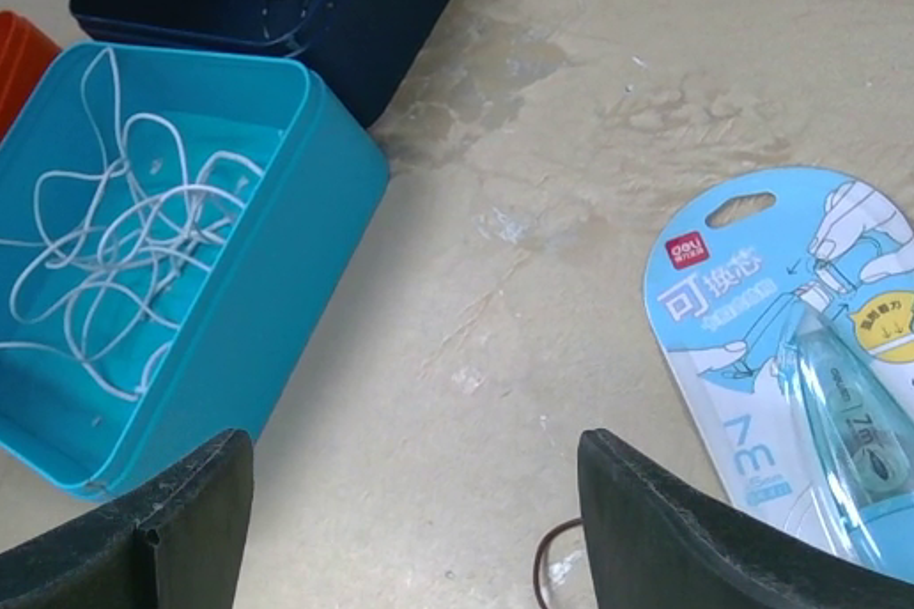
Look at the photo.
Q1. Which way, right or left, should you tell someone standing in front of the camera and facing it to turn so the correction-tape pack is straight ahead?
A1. Left

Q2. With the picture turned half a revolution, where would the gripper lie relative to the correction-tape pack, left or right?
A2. Right

